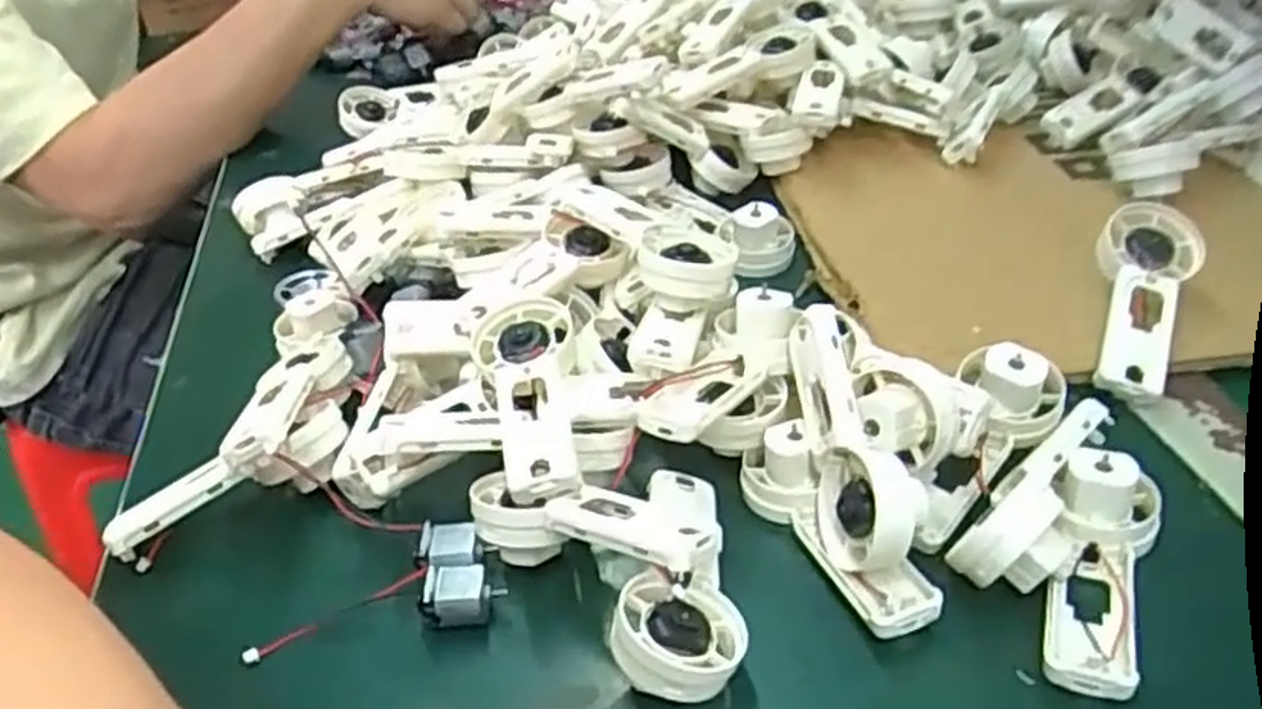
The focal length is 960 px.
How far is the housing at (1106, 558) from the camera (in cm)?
29.8
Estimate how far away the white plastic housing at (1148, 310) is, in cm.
38.5
